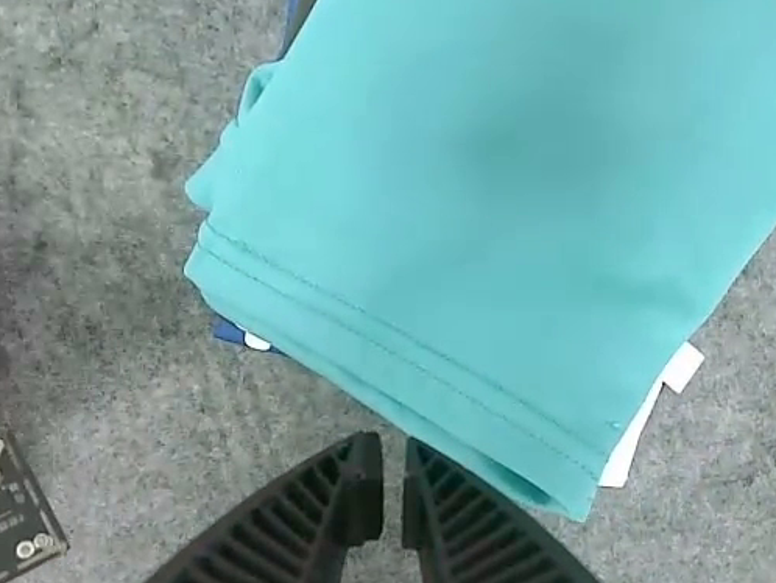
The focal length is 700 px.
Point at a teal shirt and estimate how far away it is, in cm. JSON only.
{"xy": [541, 169], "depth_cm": 19.4}
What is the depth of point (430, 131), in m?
0.189
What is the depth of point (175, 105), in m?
0.258
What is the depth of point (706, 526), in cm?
29.3
